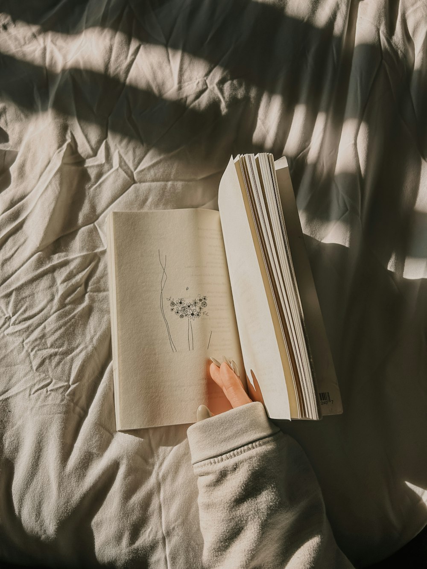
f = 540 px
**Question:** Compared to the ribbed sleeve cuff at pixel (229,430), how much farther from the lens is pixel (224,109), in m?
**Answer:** 0.106

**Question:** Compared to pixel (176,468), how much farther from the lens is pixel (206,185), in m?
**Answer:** 0.074

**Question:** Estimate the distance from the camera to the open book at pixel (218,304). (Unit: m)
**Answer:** 0.484

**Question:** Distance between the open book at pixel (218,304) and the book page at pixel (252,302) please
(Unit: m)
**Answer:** 0.063

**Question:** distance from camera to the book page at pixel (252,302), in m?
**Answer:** 0.427

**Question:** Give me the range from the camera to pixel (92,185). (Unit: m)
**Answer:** 0.523

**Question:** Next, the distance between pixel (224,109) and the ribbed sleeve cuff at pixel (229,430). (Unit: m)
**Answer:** 0.312

